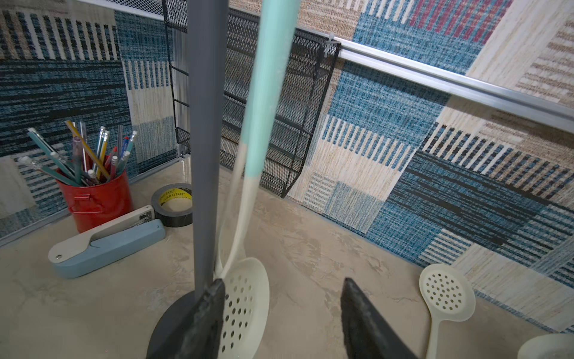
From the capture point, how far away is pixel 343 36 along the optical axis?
0.412m

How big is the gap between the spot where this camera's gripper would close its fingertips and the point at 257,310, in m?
0.169

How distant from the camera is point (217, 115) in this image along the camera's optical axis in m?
0.120

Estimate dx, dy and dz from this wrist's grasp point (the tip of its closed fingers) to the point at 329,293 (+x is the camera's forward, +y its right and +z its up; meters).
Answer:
(0.308, 0.090, -0.165)

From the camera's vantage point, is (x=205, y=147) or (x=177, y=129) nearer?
(x=205, y=147)

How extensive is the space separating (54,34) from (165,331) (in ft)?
1.617

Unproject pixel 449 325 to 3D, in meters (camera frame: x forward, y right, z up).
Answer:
(0.415, 0.343, -0.284)

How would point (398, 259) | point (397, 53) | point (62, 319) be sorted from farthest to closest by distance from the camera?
point (398, 259), point (397, 53), point (62, 319)

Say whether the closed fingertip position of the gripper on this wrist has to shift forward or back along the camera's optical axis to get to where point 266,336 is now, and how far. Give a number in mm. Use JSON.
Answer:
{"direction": "forward", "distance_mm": 226}

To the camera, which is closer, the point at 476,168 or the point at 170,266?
the point at 170,266

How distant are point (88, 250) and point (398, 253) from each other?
2.245 ft

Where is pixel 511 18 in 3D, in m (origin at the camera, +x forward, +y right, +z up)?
(0.315, 0.358, 0.232)

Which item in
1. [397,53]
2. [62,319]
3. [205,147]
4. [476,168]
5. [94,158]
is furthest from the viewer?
[476,168]

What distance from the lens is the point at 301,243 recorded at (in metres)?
0.485

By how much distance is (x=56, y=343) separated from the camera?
0.856ft

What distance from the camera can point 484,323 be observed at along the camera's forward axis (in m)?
0.437

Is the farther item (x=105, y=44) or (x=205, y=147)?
(x=105, y=44)

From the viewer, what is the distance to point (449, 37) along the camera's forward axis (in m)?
0.351

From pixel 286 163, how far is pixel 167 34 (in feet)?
1.257

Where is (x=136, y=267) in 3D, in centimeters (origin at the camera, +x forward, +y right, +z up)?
(35.5, -25.9, -14.8)

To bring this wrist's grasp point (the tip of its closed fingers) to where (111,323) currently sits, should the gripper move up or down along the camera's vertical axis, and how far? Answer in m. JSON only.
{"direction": "down", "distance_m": 0.144}

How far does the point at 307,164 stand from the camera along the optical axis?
1.873 ft

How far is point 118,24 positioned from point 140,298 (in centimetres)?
50.0

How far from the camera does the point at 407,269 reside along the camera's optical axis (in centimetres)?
50.1

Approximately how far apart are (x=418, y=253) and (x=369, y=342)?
0.598 m

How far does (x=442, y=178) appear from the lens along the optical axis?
0.450 m

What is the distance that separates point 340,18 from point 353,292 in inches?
18.61
